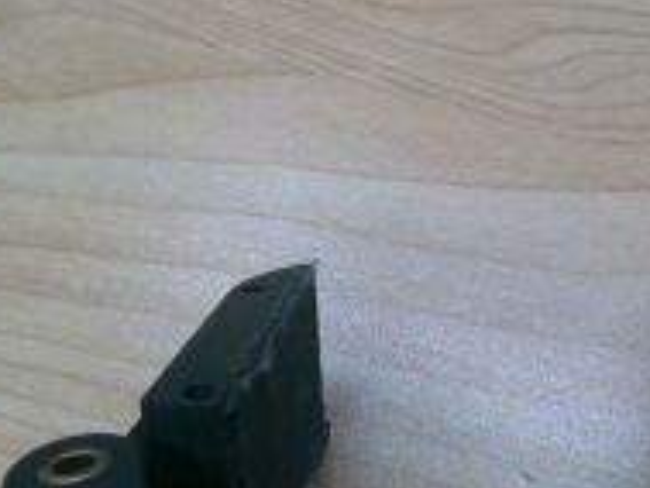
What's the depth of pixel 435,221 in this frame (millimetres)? It's roughly 124mm from the lens.
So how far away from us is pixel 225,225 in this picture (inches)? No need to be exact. 5in from the camera.
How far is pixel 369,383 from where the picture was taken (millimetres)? 110mm, roughly.
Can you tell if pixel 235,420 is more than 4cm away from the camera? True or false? true
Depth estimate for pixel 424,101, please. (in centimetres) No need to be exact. Somewhere near 14cm.
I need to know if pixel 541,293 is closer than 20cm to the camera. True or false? true
